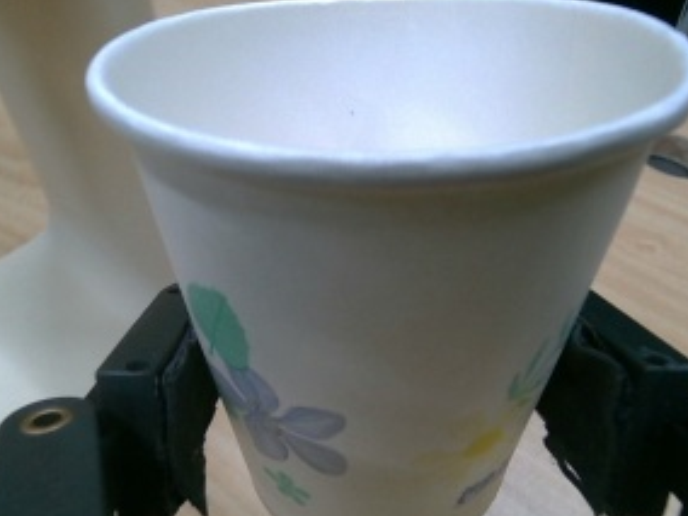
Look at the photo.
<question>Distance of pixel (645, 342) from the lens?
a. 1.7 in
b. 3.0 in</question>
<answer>b.</answer>
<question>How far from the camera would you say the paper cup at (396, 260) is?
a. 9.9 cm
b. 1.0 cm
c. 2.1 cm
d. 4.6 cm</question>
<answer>d.</answer>
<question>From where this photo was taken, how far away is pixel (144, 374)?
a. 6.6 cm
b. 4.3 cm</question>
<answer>a.</answer>
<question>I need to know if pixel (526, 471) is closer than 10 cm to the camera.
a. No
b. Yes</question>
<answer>a.</answer>
